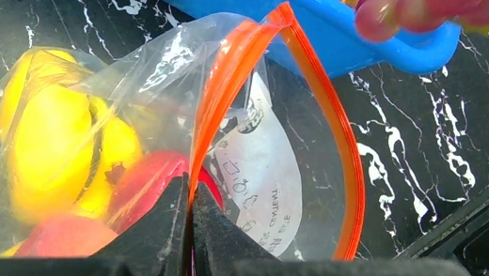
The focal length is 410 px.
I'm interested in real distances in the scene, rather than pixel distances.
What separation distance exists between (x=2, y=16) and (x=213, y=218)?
0.29 metres

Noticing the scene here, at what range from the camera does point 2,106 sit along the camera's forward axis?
0.26 meters

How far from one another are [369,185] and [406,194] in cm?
4.4

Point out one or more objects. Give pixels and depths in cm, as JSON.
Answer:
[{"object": "yellow fruit", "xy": [48, 147], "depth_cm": 24.4}]

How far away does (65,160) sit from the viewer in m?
0.24

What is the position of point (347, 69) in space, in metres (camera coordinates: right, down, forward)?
(0.082, -0.056, 0.342)

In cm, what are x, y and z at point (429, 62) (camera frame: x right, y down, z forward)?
(12.6, -5.2, 29.5)

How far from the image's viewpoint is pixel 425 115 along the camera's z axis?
18.19 inches

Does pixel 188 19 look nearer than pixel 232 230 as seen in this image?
No

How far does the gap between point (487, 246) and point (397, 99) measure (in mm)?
175

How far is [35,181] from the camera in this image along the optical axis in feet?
0.80

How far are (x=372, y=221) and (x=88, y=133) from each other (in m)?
0.28

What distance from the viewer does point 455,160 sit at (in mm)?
465

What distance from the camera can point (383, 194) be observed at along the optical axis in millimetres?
415

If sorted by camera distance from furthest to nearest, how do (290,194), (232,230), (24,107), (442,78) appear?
(442,78)
(24,107)
(290,194)
(232,230)

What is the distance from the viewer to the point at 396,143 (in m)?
0.44

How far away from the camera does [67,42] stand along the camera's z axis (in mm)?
319

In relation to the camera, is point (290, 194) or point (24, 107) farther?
point (24, 107)
